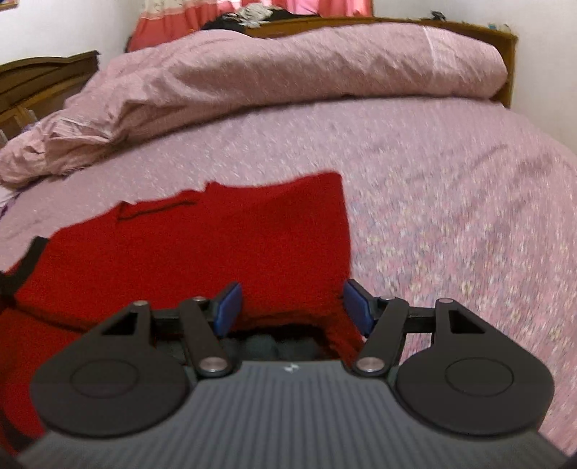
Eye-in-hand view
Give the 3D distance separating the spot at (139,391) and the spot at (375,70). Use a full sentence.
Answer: The 3D distance between the spot at (139,391) and the spot at (375,70) comes to 631 millimetres.
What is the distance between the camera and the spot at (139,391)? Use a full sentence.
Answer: The picture puts the spot at (139,391) at a depth of 42 millimetres.
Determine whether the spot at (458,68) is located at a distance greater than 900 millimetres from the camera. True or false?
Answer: False
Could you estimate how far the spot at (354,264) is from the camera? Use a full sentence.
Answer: The camera is separated from the spot at (354,264) by 205 millimetres.
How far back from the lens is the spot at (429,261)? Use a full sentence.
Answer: The camera's distance to the spot at (429,261) comes out to 192 millimetres.
